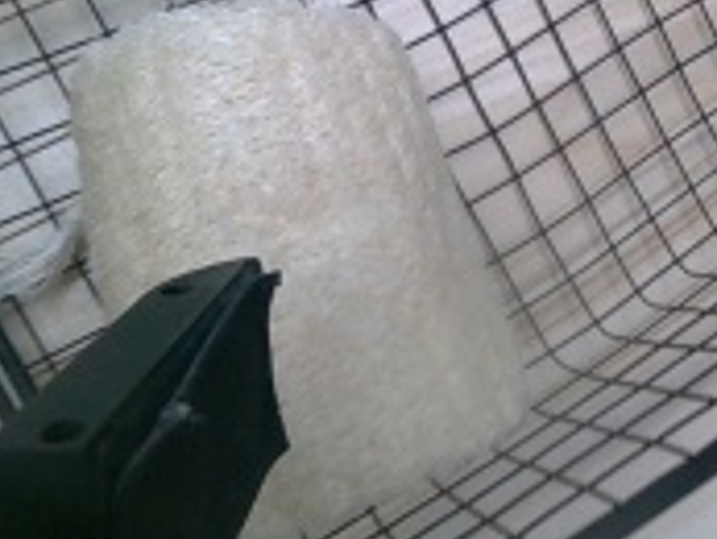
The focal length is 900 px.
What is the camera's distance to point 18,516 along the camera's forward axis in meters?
0.068

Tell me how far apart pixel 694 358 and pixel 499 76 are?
0.273 ft

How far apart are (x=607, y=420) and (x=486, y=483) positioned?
0.105ft

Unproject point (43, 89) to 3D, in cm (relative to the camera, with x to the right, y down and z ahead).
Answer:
(-6.0, -3.5, 18.7)

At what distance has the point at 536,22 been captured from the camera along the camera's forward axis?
0.675 ft

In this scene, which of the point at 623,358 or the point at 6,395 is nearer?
the point at 6,395

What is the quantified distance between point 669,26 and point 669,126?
0.99 inches

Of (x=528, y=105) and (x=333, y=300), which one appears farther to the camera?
(x=528, y=105)

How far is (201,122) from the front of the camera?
0.443 feet

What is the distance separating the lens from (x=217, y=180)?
0.135m

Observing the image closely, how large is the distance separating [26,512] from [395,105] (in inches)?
3.62

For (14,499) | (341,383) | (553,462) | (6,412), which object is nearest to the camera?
(14,499)

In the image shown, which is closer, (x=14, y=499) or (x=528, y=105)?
(x=14, y=499)

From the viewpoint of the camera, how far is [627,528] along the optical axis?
4.61 inches

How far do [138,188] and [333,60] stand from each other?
3.4 cm

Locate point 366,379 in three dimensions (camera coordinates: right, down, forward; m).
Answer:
(0.002, 0.016, 0.135)

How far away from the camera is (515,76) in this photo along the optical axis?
8.06 inches

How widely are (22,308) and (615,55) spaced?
14.0cm

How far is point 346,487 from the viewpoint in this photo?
13.5 centimetres

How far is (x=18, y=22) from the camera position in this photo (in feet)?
0.612

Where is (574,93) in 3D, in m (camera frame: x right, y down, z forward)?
(0.051, -0.042, 0.207)

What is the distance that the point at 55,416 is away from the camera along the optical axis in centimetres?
7.1

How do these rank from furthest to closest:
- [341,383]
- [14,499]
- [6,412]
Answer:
1. [6,412]
2. [341,383]
3. [14,499]
